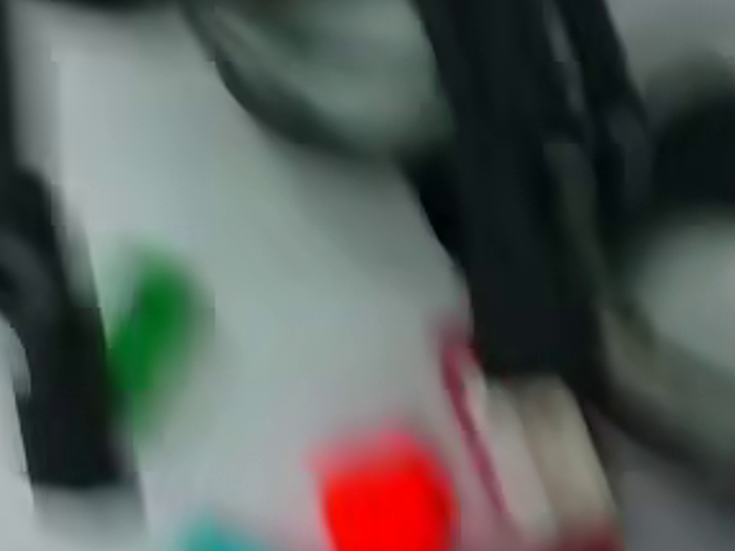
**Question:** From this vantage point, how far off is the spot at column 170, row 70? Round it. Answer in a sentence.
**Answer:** Along the camera's viewing axis, the spot at column 170, row 70 is 33 centimetres out.

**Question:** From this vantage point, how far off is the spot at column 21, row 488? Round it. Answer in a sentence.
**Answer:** Along the camera's viewing axis, the spot at column 21, row 488 is 30 centimetres out.

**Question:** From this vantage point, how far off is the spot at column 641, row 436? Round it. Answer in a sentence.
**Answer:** Along the camera's viewing axis, the spot at column 641, row 436 is 29 centimetres out.

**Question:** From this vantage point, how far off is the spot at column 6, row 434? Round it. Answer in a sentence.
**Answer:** Along the camera's viewing axis, the spot at column 6, row 434 is 30 centimetres out.

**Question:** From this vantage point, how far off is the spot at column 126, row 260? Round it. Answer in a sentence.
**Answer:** Along the camera's viewing axis, the spot at column 126, row 260 is 32 centimetres out.

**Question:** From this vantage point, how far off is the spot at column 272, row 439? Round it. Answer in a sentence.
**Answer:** Along the camera's viewing axis, the spot at column 272, row 439 is 30 centimetres out.

